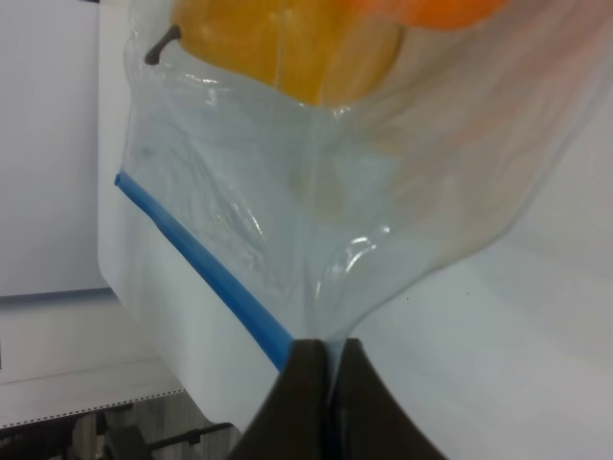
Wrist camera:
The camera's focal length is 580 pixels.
**Question:** Which one's further back, the surface at [183, 165] or the surface at [309, 281]? Format: JSON
**Answer:** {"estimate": "surface at [183, 165]"}

**Question:** Can you tell how far the blue strip at [201, 272] is from the camera? In mm, please. A rough figure will do. Format: JSON
**Answer:** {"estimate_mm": 457}

**Question:** how far is it the blue strip at [201, 272] to the surface at [309, 281]
In mm, please. A rough figure will do. Format: JSON
**Answer:** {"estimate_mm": 156}

**Question:** Which of the surface at [50, 70] and the surface at [181, 107] is the camera farther from? Format: JSON
**Answer:** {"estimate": "surface at [50, 70]"}

**Question:** In this picture, how far from the camera is the surface at [34, 116]? In mm, please. A rough figure will do. Format: JSON
**Answer:** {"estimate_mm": 690}

**Question:** distance camera the surface at [218, 180]
In mm, please. A rough figure will do. Format: JSON
**Answer:** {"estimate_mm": 424}

